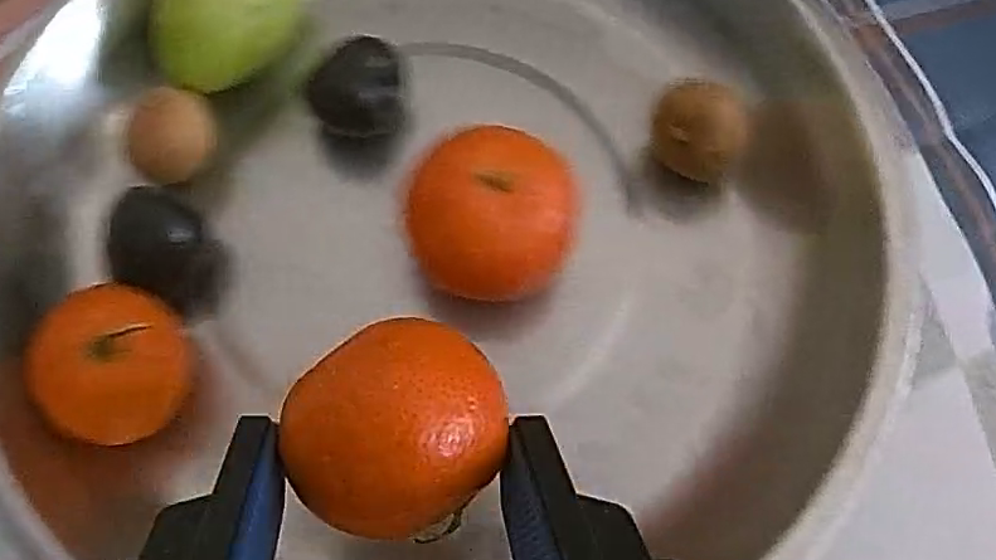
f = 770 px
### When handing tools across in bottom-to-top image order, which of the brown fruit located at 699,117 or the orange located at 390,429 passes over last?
The brown fruit

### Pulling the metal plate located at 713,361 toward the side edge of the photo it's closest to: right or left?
Right

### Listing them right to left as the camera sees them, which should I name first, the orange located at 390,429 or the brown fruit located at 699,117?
The brown fruit

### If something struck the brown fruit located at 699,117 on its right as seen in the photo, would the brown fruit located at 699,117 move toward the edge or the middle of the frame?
The middle

